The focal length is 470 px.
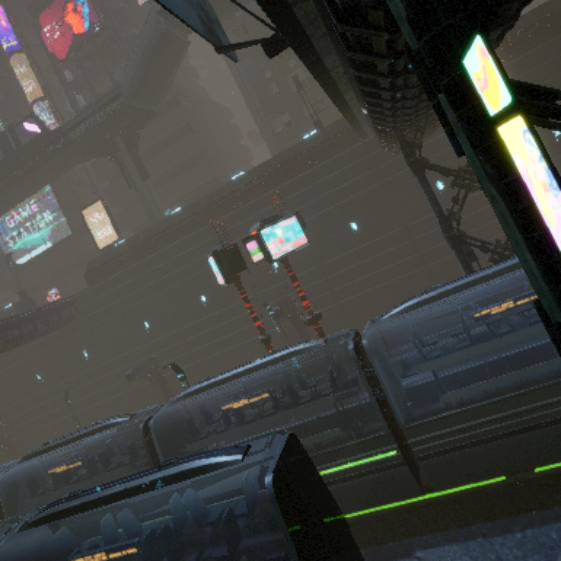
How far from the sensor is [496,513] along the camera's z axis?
14.4 meters

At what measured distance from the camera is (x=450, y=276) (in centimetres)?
3043

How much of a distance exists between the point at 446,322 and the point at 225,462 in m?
22.0

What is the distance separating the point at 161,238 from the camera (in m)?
35.1

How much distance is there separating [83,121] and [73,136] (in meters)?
1.58

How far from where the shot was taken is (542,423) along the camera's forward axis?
13382 mm

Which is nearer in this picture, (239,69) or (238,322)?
(238,322)

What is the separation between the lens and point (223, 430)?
16.3 meters

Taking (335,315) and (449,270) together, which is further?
(335,315)

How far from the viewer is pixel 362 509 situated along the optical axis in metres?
15.4

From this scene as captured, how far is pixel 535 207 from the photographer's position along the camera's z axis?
3.73 metres

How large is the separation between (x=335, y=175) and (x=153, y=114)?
54.8 feet

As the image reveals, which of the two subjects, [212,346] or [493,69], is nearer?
[493,69]

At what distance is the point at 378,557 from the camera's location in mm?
14658

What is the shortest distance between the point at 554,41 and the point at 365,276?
16.8 meters

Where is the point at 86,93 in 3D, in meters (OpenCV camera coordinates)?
(-20.60, -19.86, 46.35)

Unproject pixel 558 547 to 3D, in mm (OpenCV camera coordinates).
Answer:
(6608, 6345, 12477)

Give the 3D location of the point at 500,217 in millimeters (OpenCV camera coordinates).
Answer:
(2128, -637, 4773)

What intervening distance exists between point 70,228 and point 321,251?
3018cm

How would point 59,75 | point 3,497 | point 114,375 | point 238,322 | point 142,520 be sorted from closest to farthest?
point 142,520
point 3,497
point 238,322
point 114,375
point 59,75

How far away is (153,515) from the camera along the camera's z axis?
56.0 feet

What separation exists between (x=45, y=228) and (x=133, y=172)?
18.2 m

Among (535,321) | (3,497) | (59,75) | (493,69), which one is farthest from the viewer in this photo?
(59,75)
